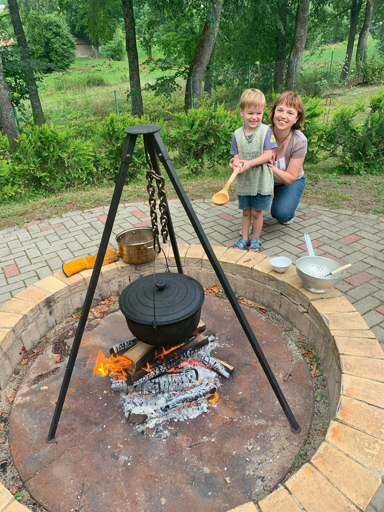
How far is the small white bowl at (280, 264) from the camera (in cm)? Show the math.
Edge pixels: (269, 262), (291, 262)
True span ≈ 18.1 cm
Span in the image = 291 - 269 = 22 px
Focal length ≈ 340 px
Depth = focal length * true span / span in the image = 340 * 18.1 / 22 = 279.7 cm
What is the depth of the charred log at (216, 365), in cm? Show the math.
Edge pixels: (195, 354), (231, 374)
True span ≈ 27.3 cm
Span in the image = sqrt((231 - 195)^2 + (374 - 354)^2) = 41 px
Depth = focal length * true span / span in the image = 340 * 27.3 / 41 = 226.4 cm
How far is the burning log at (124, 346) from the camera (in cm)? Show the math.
Edge pixels: (109, 352), (136, 341)
True span ≈ 20.5 cm
Span in the image = sqrt((136 - 109)^2 + (352 - 341)^2) = 29 px
Depth = focal length * true span / span in the image = 340 * 20.5 / 29 = 240.3 cm
